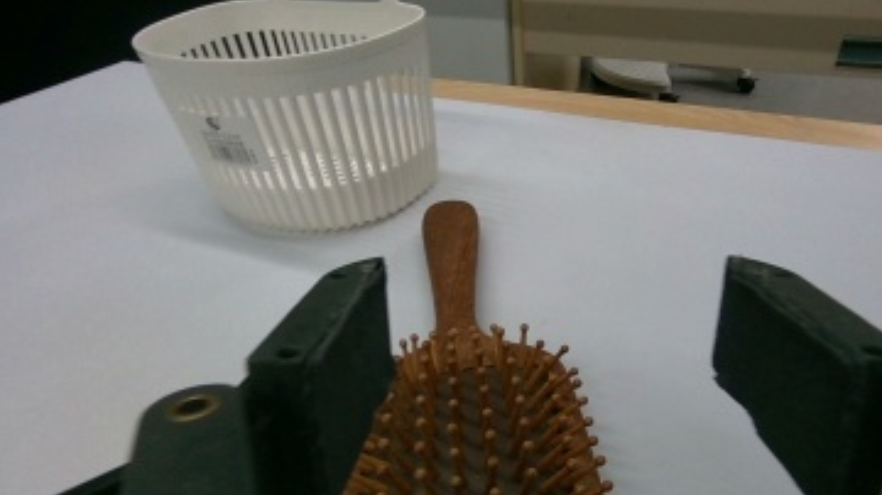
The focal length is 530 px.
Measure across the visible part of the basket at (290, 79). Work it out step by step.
Real size ≈ 14.1 cm
Edges: (193, 158), (425, 40)
Size in the image = √((425 − 193)² + (158 − 40)²) = 260 px
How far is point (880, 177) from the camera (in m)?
0.317
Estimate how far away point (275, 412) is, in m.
0.069
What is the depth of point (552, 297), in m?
0.250
